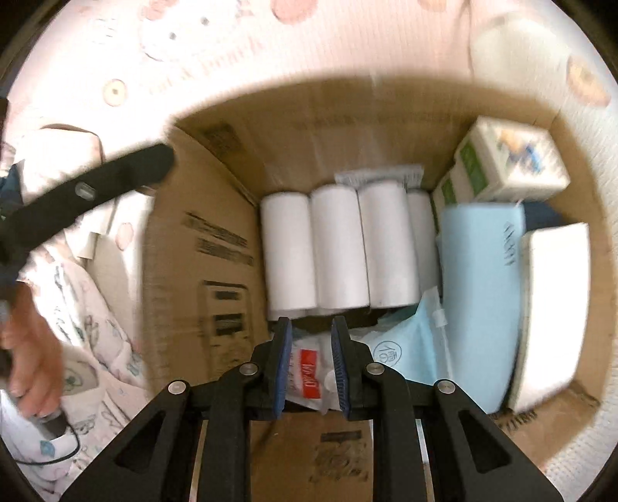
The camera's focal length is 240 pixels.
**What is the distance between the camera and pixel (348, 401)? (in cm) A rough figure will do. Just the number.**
7

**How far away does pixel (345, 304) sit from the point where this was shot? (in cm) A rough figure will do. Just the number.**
19

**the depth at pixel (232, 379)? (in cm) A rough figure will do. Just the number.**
7

